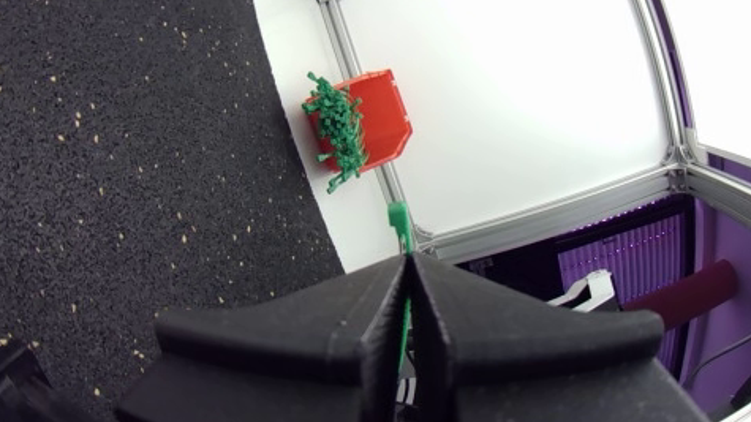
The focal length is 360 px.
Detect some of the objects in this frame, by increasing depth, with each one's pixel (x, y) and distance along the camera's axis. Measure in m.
green plastic piece: [339, 119]; 0.455 m
red plastic bin: [386, 127]; 0.726 m

